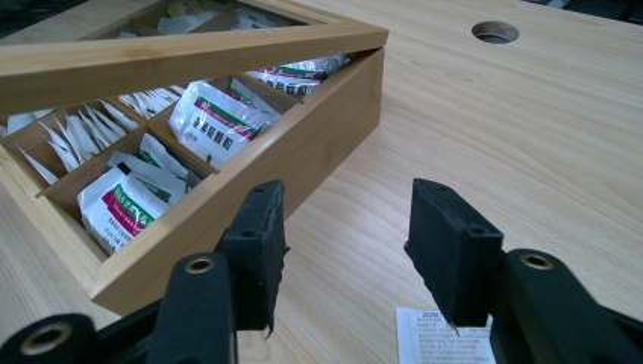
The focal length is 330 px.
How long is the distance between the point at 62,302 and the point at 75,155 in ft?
0.325

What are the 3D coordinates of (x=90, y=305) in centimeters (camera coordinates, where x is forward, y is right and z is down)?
(21.4, -15.1, 8.1)

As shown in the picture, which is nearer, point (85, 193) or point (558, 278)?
point (558, 278)

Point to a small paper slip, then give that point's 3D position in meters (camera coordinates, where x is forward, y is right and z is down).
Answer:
[443, 334], at (0.187, 0.070, 0.087)

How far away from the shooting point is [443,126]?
0.285 meters

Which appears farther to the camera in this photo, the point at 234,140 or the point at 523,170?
the point at 523,170

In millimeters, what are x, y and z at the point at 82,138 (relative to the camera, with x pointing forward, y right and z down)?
(208, -152, -27)

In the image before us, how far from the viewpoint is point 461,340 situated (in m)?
0.184

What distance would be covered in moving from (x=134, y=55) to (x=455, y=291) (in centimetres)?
13.3

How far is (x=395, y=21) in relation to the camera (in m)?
0.400

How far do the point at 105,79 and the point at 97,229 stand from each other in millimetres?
104

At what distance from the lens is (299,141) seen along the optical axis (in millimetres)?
207

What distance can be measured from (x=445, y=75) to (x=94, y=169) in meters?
0.307

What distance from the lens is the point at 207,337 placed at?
0.163 feet

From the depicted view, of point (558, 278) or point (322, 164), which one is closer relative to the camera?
point (558, 278)

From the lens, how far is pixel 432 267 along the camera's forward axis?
0.087m

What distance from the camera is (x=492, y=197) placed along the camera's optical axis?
0.779ft

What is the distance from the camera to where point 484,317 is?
7.7 centimetres
